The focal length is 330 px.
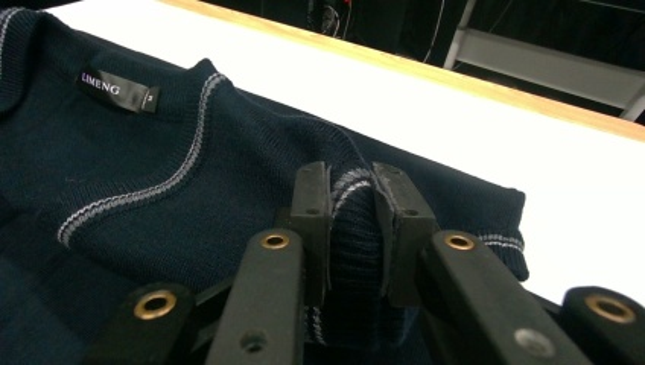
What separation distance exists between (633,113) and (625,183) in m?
1.416

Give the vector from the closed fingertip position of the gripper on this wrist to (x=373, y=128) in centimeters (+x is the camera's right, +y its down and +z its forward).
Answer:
(3.9, -5.7, 19.8)

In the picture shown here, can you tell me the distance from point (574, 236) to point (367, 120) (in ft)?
0.614

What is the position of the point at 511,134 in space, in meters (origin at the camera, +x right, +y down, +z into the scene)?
(0.184, -0.046, 0.318)

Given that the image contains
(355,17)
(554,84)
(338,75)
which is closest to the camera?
(338,75)

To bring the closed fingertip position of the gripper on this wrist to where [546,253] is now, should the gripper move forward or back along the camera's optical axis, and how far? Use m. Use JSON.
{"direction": "forward", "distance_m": 0.106}

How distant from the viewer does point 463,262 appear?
0.211ft

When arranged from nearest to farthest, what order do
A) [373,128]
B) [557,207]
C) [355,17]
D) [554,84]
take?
[557,207] → [373,128] → [554,84] → [355,17]

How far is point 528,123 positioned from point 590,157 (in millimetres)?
62

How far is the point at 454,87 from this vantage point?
421 millimetres

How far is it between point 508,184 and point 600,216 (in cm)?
6.5

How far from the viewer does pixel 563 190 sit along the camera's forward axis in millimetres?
264

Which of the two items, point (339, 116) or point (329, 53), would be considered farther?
point (329, 53)

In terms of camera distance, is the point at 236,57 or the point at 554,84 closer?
the point at 236,57

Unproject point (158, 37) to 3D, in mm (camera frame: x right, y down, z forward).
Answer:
(-214, -190, 431)

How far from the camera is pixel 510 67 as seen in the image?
1.450 metres

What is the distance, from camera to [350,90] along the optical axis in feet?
1.188

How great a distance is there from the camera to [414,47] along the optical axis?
1607mm

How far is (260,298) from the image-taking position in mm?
55

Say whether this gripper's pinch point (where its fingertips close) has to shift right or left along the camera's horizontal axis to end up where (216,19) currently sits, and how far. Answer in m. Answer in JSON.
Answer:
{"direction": "left", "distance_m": 0.166}

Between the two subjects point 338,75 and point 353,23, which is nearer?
point 338,75

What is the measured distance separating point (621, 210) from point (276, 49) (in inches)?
15.41

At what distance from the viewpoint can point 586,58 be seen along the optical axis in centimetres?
132.9

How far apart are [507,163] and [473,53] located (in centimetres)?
143.5

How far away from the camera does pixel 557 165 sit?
0.287 meters

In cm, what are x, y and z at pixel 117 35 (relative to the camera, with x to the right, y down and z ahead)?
(-26.3, -18.9, 42.4)

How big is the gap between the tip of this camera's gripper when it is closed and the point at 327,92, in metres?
0.264
